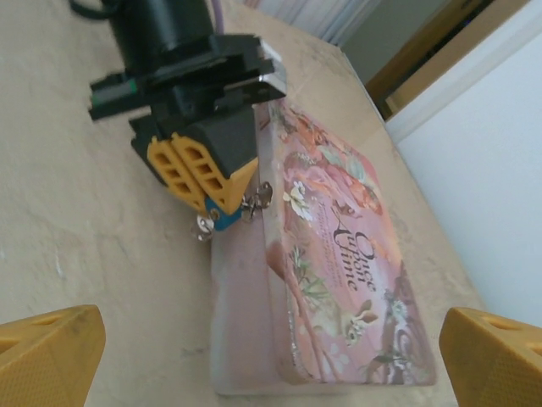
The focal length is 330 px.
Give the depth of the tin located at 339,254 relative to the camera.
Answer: 26.5 cm
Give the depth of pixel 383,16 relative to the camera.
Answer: 247.7 cm
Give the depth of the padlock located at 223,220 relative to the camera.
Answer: 22.2 cm
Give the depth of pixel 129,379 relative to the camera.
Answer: 23.0 cm
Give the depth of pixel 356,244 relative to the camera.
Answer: 29.1 cm
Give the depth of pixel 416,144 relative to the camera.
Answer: 76.3 cm
